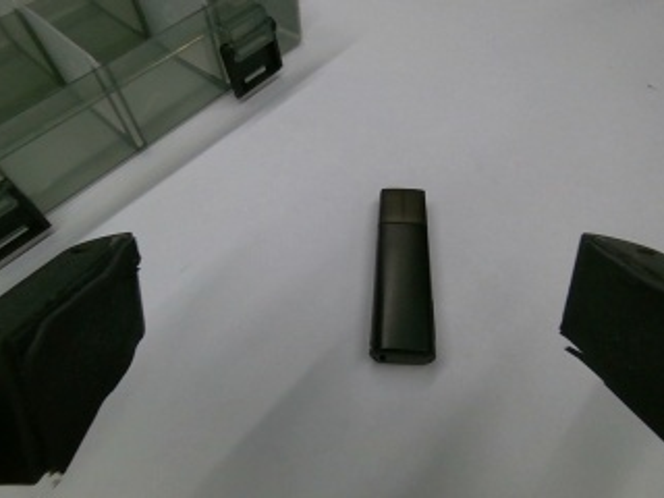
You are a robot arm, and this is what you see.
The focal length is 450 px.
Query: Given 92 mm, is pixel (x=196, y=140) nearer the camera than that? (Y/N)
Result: N
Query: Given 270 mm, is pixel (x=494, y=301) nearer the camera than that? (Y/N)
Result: Y
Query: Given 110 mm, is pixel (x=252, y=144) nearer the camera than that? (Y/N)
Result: N
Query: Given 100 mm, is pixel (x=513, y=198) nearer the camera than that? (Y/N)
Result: N
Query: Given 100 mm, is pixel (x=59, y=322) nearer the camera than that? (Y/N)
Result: Y
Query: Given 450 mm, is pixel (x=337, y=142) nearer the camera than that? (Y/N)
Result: Y
